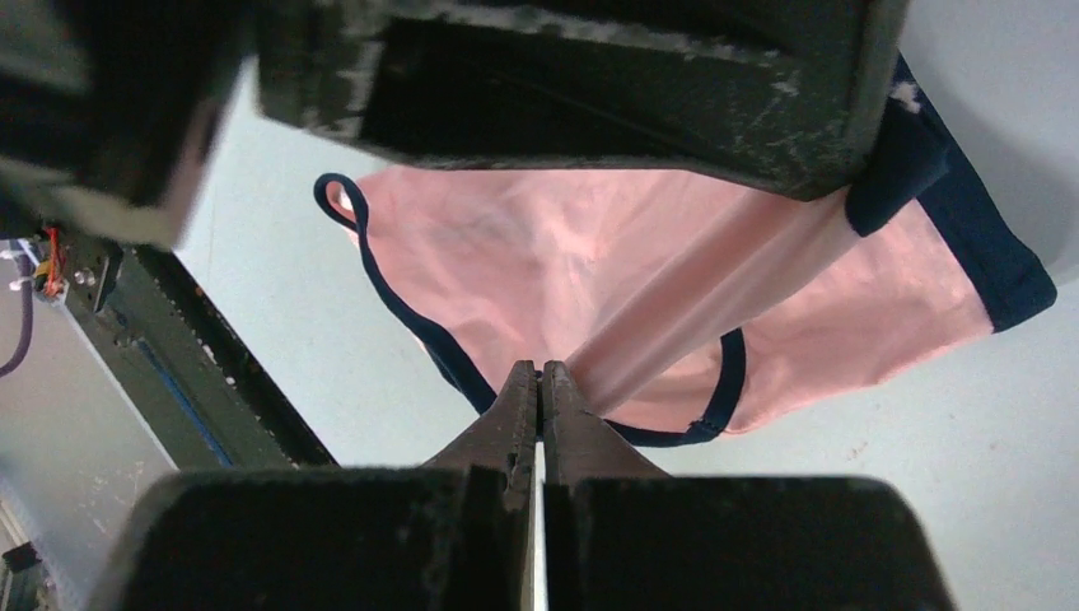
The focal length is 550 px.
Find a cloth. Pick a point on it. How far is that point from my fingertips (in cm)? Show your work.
Where the fingertips would meet: at (542, 371), depth ≈ 14.9 cm
Cloth: at (728, 302), depth ≈ 11.6 cm
Forward = object depth − fingertip depth = 11.6 − 14.9 = -3.3 cm
Right of the fingertips ≈ 4.0 cm
Down from the fingertips ≈ -1.8 cm
Straight-line distance = √(forward² + right² + down²) = √((-3.3)² + 4.0² + (-1.8)²) = 5.5 cm
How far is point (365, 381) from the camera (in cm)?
30.5
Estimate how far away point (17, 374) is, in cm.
54.4
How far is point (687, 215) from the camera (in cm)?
20.0
